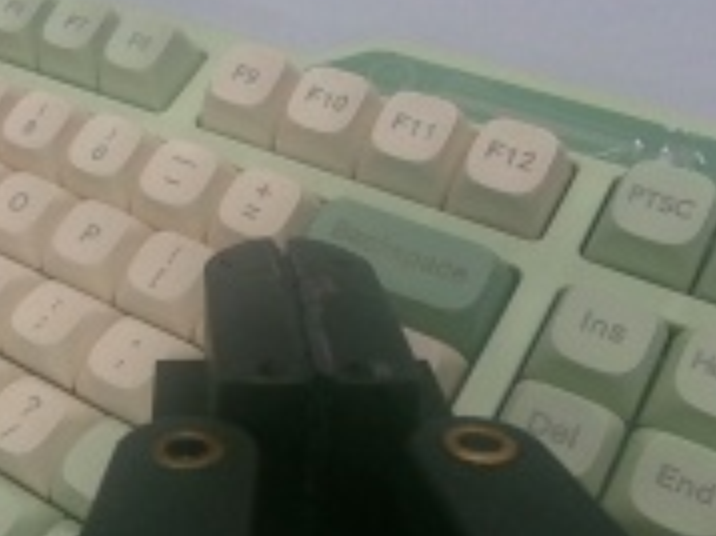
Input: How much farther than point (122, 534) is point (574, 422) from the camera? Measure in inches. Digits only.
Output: 3
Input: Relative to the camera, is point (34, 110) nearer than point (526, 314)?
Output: no
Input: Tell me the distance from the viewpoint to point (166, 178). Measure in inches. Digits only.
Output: 7
